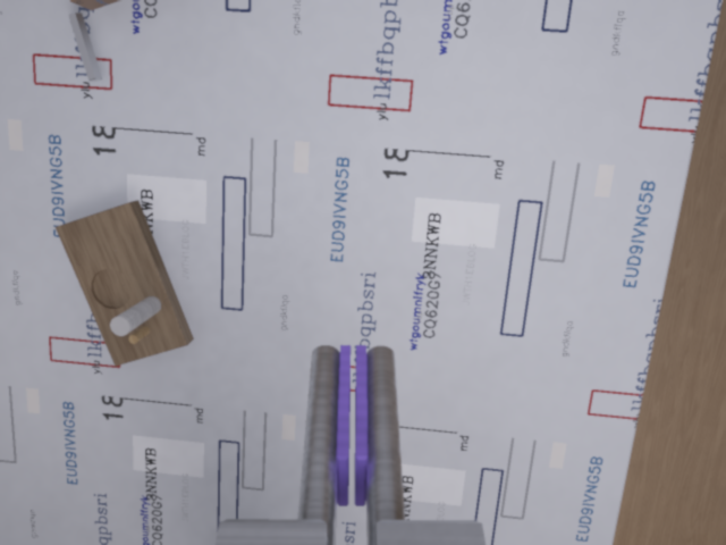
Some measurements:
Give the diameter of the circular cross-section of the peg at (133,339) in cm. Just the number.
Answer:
0.6
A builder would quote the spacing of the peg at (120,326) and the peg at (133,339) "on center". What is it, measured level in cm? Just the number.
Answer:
1.9
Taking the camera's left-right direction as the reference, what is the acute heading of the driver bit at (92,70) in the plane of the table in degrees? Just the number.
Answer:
77
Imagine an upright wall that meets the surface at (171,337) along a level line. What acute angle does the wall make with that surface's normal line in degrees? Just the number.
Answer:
0
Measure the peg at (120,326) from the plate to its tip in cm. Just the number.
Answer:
4.5
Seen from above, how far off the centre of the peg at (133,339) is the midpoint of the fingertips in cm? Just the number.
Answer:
18.1
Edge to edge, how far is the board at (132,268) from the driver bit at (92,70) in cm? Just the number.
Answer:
7.8
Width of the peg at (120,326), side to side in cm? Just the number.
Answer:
1.2
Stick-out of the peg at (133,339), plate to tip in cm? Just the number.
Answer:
1.8
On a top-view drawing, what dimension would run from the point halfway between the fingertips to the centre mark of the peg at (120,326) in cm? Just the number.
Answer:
16.8
